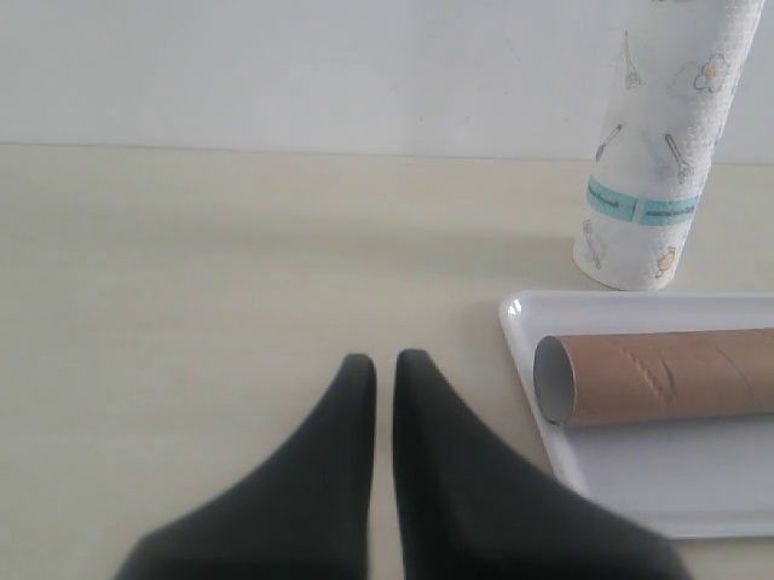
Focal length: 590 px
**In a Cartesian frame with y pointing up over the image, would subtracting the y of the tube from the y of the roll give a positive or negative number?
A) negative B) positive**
B

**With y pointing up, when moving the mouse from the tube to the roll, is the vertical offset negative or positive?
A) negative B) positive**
B

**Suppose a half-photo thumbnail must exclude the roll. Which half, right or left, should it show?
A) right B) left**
B

